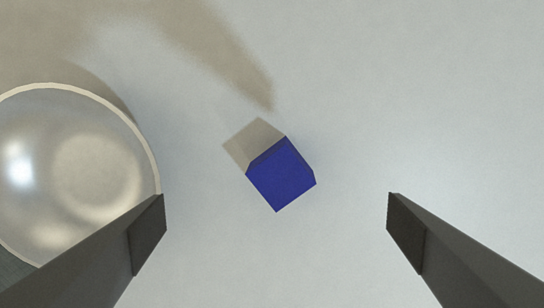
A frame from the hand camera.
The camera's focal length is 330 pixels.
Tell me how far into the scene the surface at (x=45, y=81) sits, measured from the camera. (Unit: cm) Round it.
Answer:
23 cm from the camera.
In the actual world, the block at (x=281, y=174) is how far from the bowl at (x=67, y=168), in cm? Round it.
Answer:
Around 15 cm.
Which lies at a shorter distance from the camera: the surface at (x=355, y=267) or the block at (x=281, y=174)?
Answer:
The block at (x=281, y=174).
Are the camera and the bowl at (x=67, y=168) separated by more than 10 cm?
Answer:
Yes.
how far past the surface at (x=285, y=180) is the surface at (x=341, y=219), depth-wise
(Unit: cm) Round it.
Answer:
Depth difference is 4 cm.
